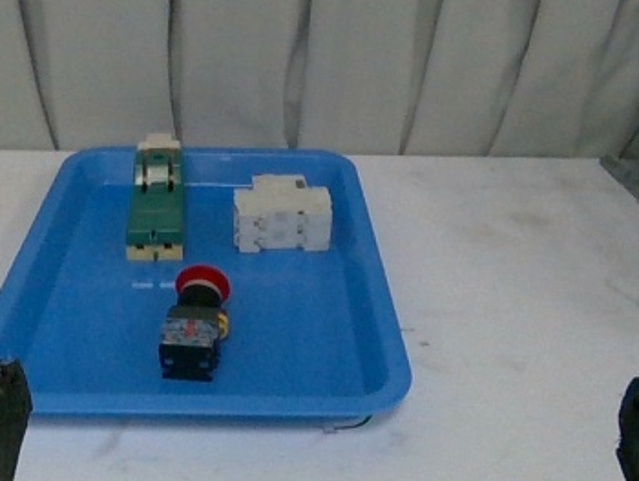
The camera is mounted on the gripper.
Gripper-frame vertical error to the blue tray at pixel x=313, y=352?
down by 0.262 m

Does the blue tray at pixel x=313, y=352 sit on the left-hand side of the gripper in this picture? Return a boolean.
false

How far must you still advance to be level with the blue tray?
0.312 m

